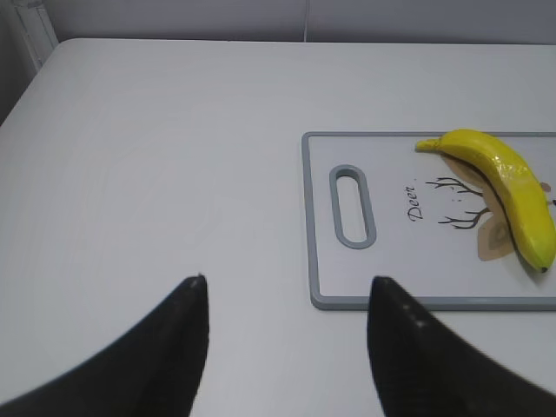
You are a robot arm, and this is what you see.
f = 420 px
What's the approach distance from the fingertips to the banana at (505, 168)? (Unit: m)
About 0.311 m

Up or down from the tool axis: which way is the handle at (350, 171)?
Down

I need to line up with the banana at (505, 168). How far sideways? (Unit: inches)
Right: 8.7 in

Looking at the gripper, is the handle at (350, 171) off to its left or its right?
Right

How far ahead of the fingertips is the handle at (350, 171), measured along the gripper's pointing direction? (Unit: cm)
About 35.0 cm

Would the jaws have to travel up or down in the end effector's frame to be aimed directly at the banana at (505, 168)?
Down

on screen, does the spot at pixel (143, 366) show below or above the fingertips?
Below

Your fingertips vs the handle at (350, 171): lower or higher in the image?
Lower

